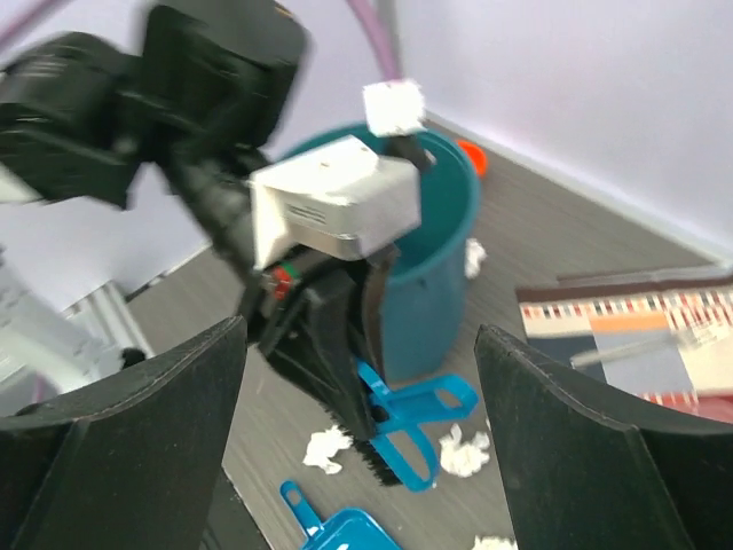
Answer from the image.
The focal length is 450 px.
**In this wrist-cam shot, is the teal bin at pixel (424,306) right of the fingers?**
yes

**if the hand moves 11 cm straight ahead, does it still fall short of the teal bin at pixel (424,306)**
yes

